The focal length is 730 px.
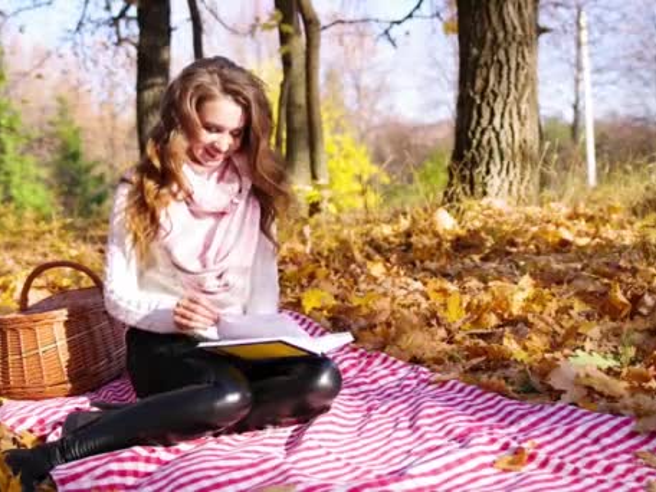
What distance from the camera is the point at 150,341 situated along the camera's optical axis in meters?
2.55

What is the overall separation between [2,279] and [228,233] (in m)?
3.08

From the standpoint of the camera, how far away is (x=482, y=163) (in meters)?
5.67

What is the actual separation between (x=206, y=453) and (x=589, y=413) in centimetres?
121

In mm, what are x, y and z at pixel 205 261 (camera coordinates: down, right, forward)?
(56, -456, 2690)

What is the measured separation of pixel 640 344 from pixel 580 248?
63.0 inches

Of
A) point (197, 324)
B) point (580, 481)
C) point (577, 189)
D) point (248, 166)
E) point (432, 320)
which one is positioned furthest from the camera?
point (577, 189)

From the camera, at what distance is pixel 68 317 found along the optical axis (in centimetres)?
300

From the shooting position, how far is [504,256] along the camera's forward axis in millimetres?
4474

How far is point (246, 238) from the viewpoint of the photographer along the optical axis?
2782mm

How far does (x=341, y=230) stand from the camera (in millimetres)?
5349

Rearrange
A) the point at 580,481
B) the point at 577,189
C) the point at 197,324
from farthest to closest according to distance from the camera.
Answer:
the point at 577,189 → the point at 197,324 → the point at 580,481

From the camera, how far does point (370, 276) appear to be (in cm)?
422

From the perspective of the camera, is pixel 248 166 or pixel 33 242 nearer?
pixel 248 166

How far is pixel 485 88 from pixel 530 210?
110 centimetres

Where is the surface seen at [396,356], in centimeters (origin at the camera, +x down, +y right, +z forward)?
(47, 29, 316)

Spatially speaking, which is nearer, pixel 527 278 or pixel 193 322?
pixel 193 322

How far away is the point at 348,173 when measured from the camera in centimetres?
1974

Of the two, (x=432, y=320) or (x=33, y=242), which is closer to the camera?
(x=432, y=320)

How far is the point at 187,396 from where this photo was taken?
87.7 inches

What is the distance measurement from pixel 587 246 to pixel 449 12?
6.04 meters

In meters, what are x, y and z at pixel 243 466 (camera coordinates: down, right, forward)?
(0.62, -0.24, 2.04)

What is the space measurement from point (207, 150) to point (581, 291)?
200 cm
